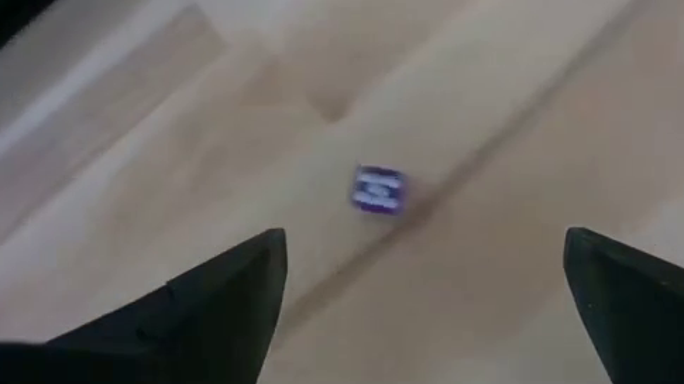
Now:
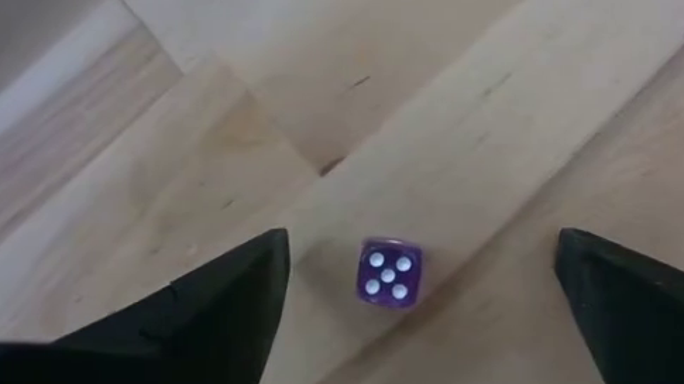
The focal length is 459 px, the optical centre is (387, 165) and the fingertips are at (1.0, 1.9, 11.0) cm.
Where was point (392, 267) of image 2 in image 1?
[384, 184]
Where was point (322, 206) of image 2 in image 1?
[330, 146]
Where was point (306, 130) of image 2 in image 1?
[319, 87]
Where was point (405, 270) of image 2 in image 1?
[395, 187]
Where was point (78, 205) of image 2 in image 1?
[137, 147]
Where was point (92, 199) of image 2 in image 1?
[148, 143]
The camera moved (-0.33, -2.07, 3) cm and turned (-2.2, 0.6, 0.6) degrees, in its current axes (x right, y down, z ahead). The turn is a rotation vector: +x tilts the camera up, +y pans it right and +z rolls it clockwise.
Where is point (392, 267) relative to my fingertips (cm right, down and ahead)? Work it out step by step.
Same point in image 1: (384, 184)
Lens distortion: small
Corrected for the turn = (384, 184) rotated by (2.2, -0.6, -0.6) degrees = (379, 166)
Disparity in y = 166 − 267 = -101 px
Pixels from centre = 166 − 165 = 1 px
Depth = (focal length × move down − pixels from centre × move ahead) ÷ disparity = (459 × (-2.07) − 1 × 3) ÷ (-101) = (-950.13 − 3) ÷ (-101) = -953.13 ÷ (-101) = 9.4 cm
Right of the camera = (x − centre x) × depth ÷ focal length = (392 − 387) × 9.4 ÷ 459 = 0.1 cm
Down from the camera = (y − centre y) × depth ÷ focal length = (267 − 165) × 9.4 ÷ 459 = 2.1 cm
Offset = (right, down, depth) − fingertips = (0.1, 2.1, 9.4) − (1.0, 1.9, 11.0) = (-0.9, 0.2, -1.6) cm
Between the fingers? yes
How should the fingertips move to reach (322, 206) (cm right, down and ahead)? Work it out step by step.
Same point in image 1: (330, 146)
Lens distortion: small
Corrected for the turn = (330, 146) rotated by (2.2, -0.6, -0.6) degrees = (325, 129)
Disparity in y = 129 − 206 = -77 px
Pixels from centre = 129 − 165 = -36 px
Depth = (focal length × move down − pixels from centre × move ahead) ÷ disparity = (459 × (-2.07) − (-36) × 3) ÷ (-77) = (-950.13 − (-108)) ÷ (-77) = -842.13 ÷ (-77) = 10.9 cm
Right of the camera = (x − centre x) × depth ÷ focal length = (322 − 387) × 10.9 ÷ 459 = -1.5 cm
Down from the camera = (y − centre y) × depth ÷ focal length = (206 − 165) × 10.9 ÷ 459 = 1.0 cm
Offset = (right, down, depth) − fingertips = (-1.5, 1.0, 10.9) − (1.0, 1.9, 11.0) = (-2.5, -0.9, -0.1) cm
Between the fingers? maybe
